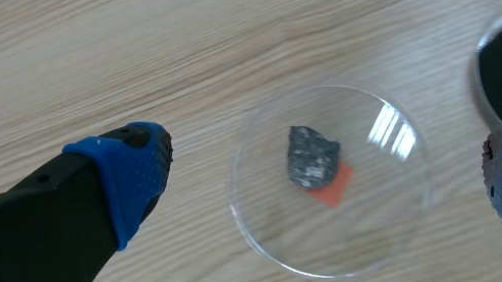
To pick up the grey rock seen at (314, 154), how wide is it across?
2.3 cm.
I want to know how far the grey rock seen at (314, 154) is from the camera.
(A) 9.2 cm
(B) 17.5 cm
B
